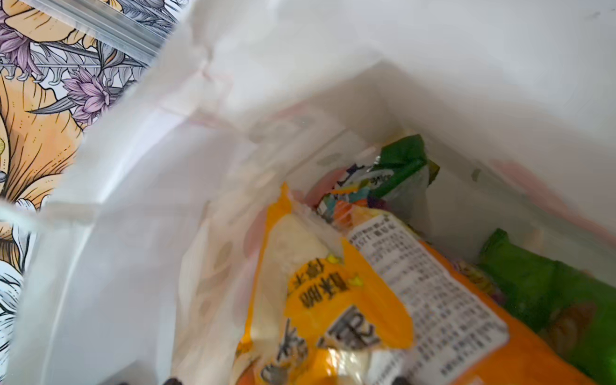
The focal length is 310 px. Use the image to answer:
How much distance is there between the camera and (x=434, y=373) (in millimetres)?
83

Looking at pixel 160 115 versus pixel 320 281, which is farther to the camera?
pixel 320 281

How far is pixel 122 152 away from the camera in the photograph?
62 mm

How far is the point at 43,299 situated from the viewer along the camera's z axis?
0.068m

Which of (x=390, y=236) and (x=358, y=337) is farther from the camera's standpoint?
(x=390, y=236)

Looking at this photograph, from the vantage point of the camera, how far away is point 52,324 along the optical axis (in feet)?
0.232

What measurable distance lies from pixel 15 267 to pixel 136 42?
0.399 meters

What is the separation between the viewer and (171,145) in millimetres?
68

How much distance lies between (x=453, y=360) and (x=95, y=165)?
0.317 feet

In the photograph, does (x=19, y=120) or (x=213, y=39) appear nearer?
(x=213, y=39)

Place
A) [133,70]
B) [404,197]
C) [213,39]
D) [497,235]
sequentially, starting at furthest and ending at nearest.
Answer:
1. [133,70]
2. [497,235]
3. [404,197]
4. [213,39]

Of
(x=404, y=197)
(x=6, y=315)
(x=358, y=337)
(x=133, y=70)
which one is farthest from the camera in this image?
(x=133, y=70)

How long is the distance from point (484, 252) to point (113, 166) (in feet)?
0.869

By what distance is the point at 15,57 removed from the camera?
437mm

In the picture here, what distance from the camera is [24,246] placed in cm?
43.2

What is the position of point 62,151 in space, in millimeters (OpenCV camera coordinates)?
(-392, -61, 478)

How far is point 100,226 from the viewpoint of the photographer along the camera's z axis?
0.224ft

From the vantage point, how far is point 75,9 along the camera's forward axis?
489 millimetres

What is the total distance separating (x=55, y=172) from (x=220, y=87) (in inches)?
21.90

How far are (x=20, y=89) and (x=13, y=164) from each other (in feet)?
0.340

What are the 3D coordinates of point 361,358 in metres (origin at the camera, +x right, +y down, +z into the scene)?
(0.014, 0.042, 0.084)

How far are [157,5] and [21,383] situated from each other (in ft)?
1.885

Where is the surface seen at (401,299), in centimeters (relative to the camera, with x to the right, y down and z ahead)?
(2.8, 3.1, 9.7)
